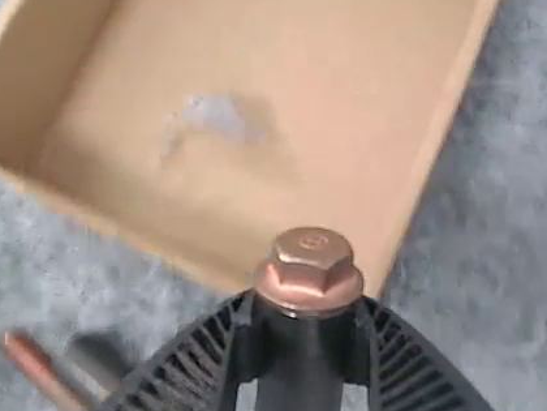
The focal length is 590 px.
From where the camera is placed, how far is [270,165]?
0.229 meters

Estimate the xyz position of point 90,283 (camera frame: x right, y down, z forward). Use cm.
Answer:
(-6.9, 3.0, 23.4)

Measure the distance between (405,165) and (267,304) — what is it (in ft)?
0.405

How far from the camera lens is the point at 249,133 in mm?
234

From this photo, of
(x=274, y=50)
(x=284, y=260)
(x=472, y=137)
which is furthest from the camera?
(x=274, y=50)

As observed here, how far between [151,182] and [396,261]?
0.100 meters

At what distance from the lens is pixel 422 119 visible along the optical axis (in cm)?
22.1

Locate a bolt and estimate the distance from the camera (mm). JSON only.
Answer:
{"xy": [309, 266], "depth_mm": 110}

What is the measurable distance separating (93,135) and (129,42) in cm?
4.2

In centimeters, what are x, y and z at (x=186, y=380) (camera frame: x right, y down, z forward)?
(-1.4, 2.8, 9.7)

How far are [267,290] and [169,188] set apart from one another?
131mm

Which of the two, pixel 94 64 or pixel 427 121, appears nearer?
pixel 427 121

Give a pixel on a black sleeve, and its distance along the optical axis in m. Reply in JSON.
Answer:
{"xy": [297, 389], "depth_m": 0.115}

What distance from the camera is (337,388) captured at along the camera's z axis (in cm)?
11.7

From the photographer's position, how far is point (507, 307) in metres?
0.199

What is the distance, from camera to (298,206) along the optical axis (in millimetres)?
222

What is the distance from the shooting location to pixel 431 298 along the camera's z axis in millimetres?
206

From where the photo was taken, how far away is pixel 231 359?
4.16 inches

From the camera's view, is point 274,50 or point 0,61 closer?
point 0,61
